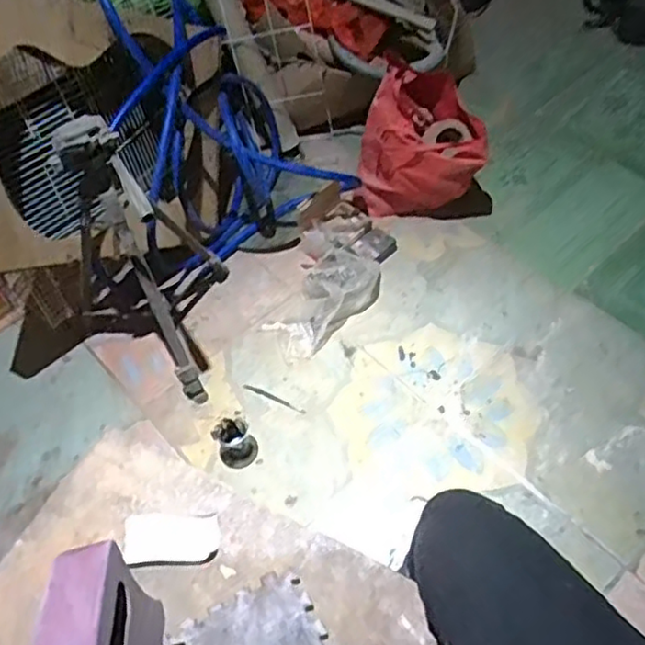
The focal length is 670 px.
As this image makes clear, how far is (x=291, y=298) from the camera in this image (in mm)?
1382

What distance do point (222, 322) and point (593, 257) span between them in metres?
0.783

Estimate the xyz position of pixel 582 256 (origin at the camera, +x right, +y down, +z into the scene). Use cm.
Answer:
(54.3, -13.7, 139.6)

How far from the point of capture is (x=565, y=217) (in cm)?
139.9

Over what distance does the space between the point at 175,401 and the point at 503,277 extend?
70.2cm

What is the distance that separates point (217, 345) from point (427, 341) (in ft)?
1.373

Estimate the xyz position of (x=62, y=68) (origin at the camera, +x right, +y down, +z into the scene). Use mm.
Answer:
(-449, -438, 1153)

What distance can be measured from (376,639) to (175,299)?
859 mm

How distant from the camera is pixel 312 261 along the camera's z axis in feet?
4.625

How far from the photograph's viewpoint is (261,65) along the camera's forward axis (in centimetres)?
147.8

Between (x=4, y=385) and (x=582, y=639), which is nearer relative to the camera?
(x=582, y=639)

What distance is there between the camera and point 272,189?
153.0 centimetres

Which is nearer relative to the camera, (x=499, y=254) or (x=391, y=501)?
(x=391, y=501)

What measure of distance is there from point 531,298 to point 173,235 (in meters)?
0.724

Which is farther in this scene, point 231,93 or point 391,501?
point 231,93

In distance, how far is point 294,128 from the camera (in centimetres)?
159.5

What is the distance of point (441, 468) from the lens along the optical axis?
1160 mm

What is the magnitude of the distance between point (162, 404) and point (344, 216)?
1.817 feet

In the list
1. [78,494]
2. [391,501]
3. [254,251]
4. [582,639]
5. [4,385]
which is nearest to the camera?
[582,639]

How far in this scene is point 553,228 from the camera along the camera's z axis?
1408mm

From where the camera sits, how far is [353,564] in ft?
2.265

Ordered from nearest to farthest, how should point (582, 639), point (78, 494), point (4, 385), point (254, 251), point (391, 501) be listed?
1. point (582, 639)
2. point (78, 494)
3. point (391, 501)
4. point (4, 385)
5. point (254, 251)

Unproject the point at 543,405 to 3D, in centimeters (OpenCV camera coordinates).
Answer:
(40.3, 15.1, 121.7)
